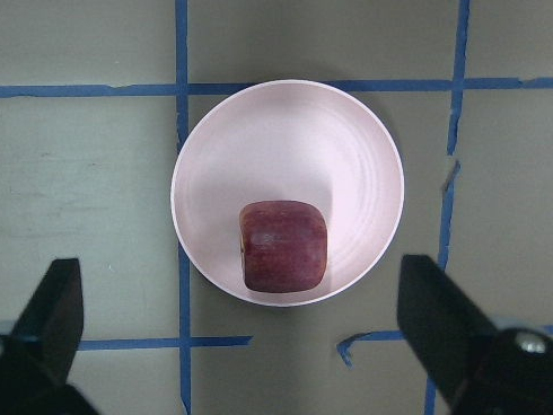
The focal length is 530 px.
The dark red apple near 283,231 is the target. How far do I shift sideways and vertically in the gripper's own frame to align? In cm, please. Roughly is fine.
5 cm right, 8 cm down

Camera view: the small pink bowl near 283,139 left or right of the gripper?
Right

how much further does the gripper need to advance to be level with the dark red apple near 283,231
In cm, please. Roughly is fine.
Around 23 cm

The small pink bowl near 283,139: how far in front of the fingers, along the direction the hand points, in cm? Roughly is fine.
Around 30 cm

